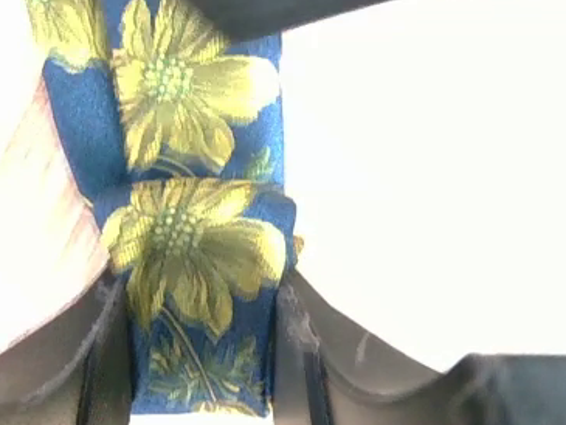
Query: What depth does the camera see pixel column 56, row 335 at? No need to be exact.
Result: 9 centimeters.
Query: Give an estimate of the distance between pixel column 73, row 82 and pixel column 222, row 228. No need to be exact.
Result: 5 centimeters.
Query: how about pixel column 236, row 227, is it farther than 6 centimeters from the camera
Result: Yes.
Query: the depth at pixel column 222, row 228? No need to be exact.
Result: 12 centimeters.
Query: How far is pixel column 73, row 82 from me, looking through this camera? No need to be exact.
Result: 13 centimeters.
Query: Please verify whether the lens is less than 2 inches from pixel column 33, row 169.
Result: No.
